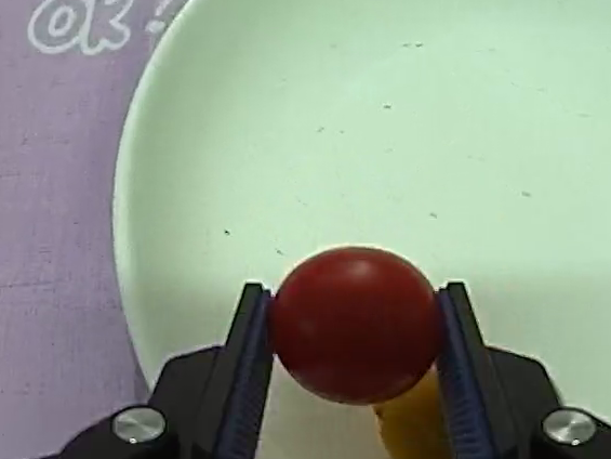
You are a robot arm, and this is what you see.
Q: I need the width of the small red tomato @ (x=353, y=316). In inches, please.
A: 1.2 in
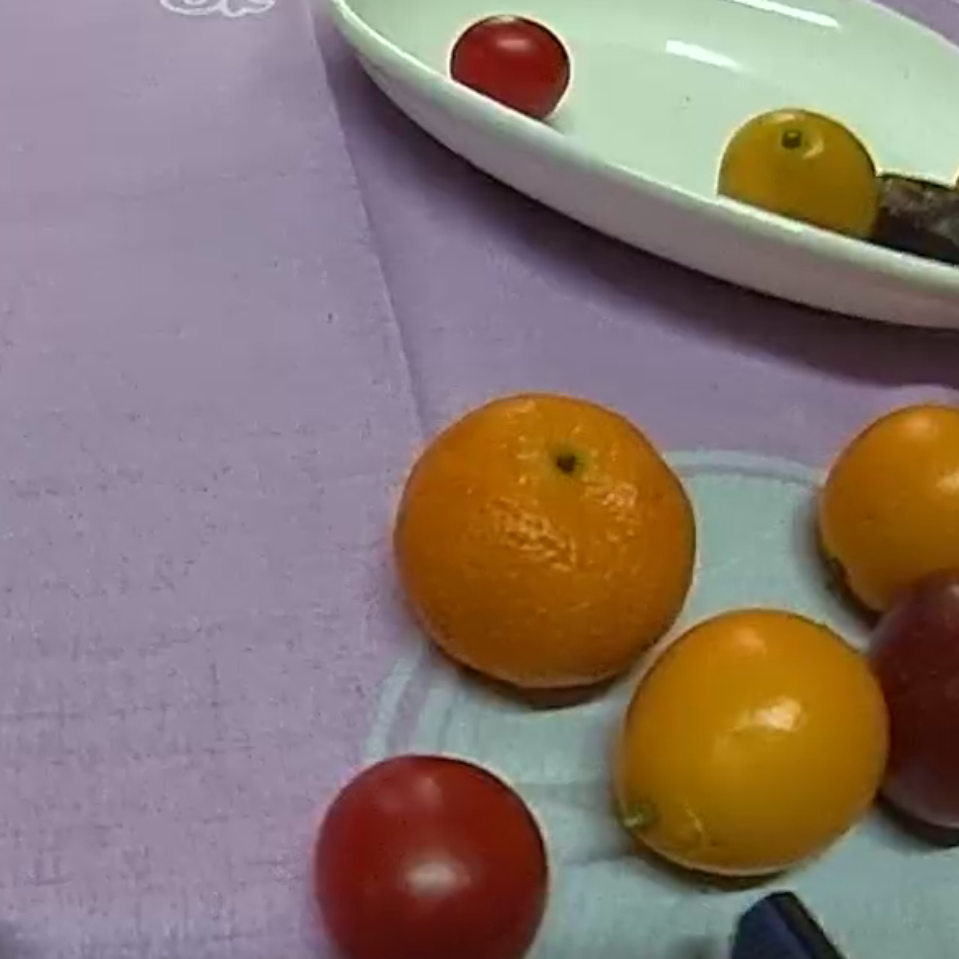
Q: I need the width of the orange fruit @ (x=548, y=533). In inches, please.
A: 1.7 in
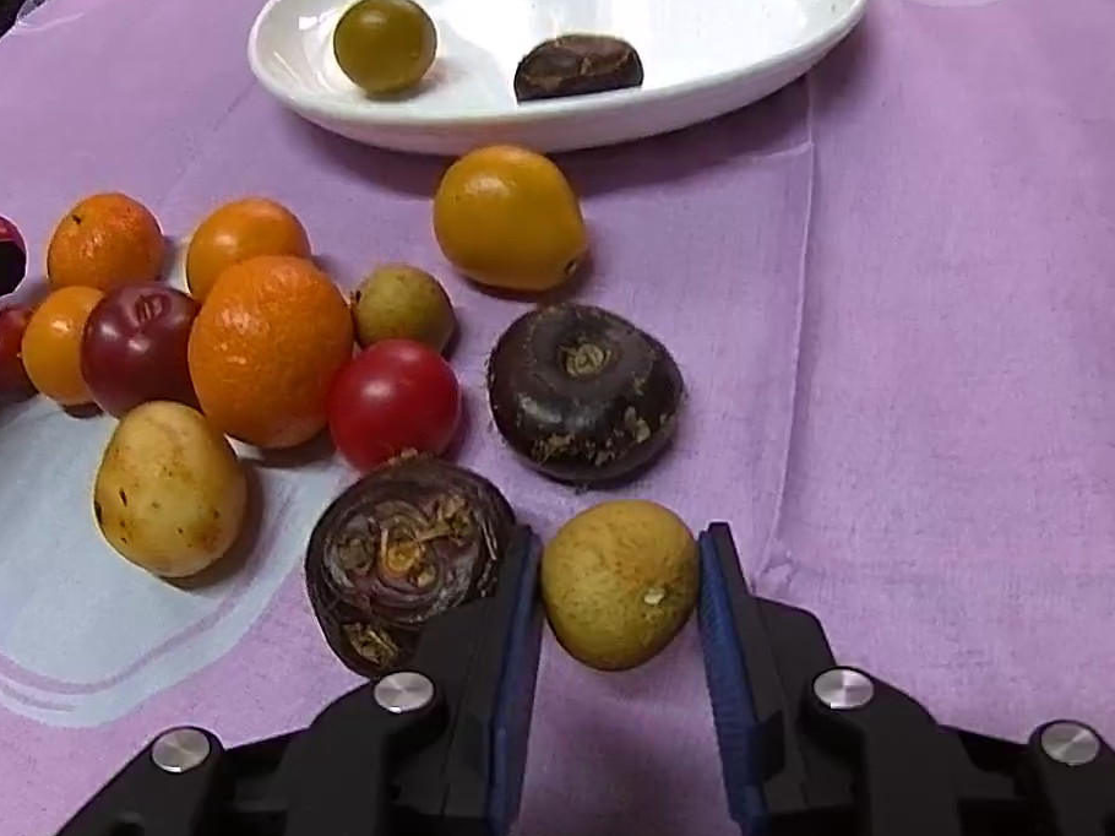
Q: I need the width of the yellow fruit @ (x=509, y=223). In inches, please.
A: 1.5 in
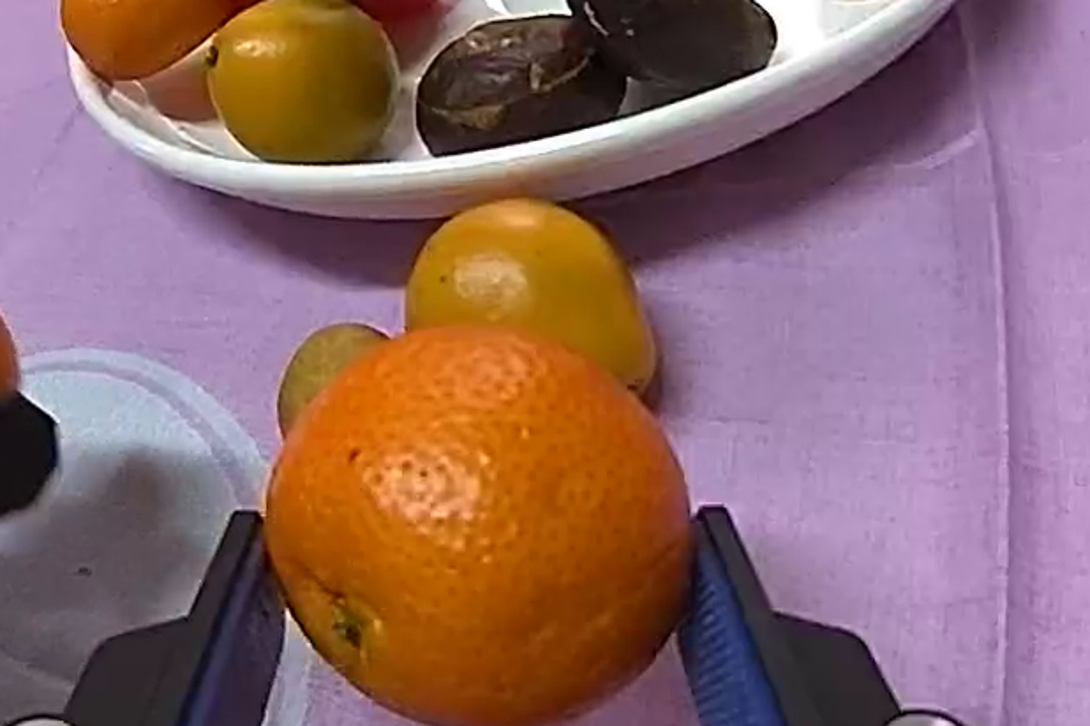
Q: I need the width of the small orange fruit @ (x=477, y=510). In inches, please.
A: 1.7 in
